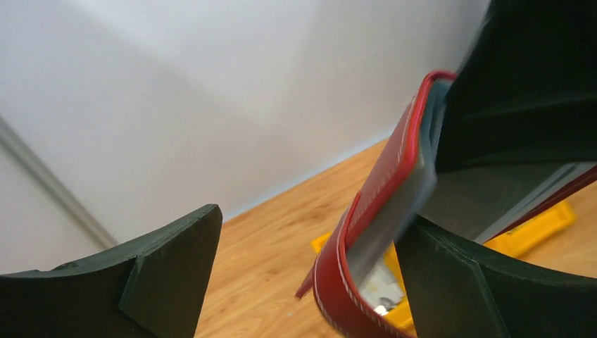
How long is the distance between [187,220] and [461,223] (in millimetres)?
139

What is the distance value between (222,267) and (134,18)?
1.735 feet

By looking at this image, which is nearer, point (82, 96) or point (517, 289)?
point (517, 289)

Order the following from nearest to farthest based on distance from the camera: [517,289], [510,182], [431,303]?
[517,289], [431,303], [510,182]

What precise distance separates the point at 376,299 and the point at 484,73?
0.429 m

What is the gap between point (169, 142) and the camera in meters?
0.686

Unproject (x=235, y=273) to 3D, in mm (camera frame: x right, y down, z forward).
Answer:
(-141, 209, 626)

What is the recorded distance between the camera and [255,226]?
2.408 ft

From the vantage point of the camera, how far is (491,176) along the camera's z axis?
138 millimetres

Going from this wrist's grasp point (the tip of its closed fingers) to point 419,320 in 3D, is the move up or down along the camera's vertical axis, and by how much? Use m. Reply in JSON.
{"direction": "down", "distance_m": 0.036}

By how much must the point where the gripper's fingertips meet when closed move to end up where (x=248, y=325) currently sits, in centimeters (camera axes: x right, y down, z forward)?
(-9.4, 24.3, 36.6)

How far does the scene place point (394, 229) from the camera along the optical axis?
104mm

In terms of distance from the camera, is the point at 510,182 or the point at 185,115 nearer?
the point at 510,182

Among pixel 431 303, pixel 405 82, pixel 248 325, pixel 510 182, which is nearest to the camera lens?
pixel 431 303

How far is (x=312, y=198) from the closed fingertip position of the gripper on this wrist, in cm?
60.6

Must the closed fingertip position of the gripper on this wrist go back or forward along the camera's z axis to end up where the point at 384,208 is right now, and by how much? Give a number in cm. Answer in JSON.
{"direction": "back", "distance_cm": 5.0}

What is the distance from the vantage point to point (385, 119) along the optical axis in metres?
0.873

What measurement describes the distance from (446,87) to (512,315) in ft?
0.295

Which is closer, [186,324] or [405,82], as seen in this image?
[186,324]

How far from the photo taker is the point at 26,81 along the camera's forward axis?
1.821ft

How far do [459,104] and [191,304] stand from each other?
0.137 metres

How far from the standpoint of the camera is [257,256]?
2.116 ft

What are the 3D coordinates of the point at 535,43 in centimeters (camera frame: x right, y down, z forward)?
(7.6, -4.2, 9.8)

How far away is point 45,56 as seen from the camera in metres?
0.552

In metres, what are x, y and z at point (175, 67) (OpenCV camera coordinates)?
(-0.270, -0.221, 0.636)

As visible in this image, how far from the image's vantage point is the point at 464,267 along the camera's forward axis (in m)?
0.081
